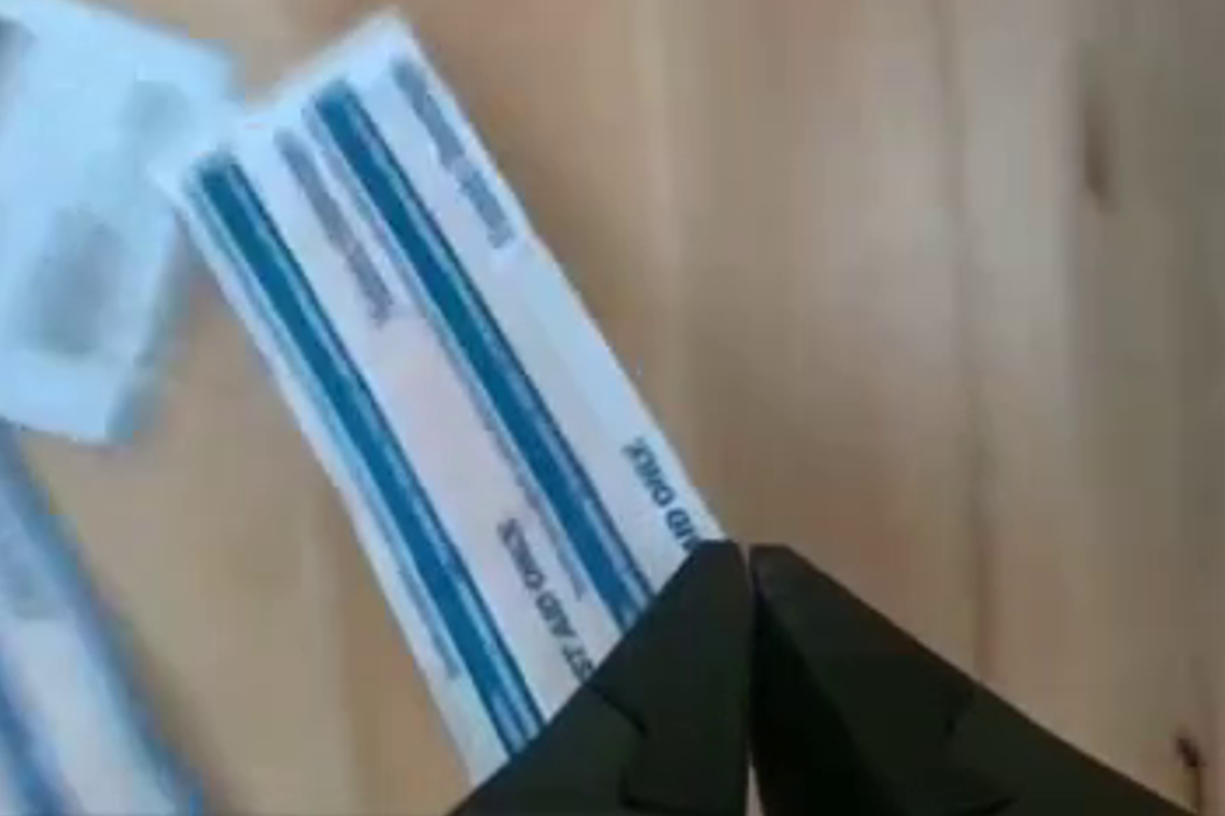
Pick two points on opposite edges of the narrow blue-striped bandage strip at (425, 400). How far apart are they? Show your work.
Physical span: about 3.6 cm
Edges: (323, 462), (581, 307)
Apparent span = sqrt((581 - 323)^2 + (462 - 307)^2) = 301 px
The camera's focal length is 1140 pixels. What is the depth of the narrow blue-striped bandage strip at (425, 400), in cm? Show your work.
Distance from the camera = focal length * physical span / apparent span = 1140 * 3.6 / 301 = 13.6 cm
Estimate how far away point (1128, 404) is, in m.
0.136
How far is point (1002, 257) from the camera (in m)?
0.136
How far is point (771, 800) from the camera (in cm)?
8.9
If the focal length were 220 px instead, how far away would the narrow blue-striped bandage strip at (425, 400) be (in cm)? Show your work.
Distance from the camera = focal length * physical span / apparent span = 220 * 3.6 / 301 = 2.6 cm
